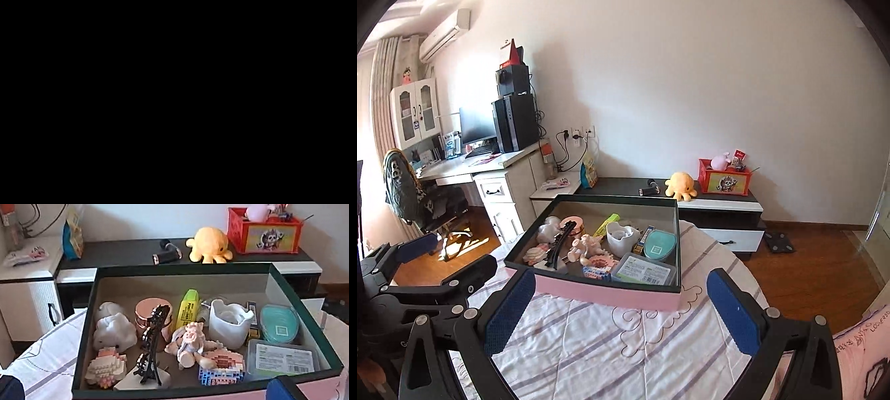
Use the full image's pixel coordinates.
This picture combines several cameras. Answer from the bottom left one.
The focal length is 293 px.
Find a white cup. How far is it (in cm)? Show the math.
Position in the image: (228, 323)
Edges: (208, 314), (248, 333)
Size in pixels = √((248 − 208)² + (333 − 314)²) = 44 px
Real size ≈ 5.4 cm
Distance from the camera = focal length × real size ÷ size in pixels = 293 × 5.4 ÷ 44 = 36.0 cm
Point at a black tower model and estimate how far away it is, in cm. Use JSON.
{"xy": [152, 351], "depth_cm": 31.0}
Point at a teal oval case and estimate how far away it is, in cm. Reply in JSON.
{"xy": [280, 323], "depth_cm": 35.0}
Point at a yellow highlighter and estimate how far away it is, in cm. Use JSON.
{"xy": [188, 306], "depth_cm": 41.8}
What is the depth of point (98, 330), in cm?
34.5
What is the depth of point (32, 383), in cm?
32.2
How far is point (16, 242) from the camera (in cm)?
130.8
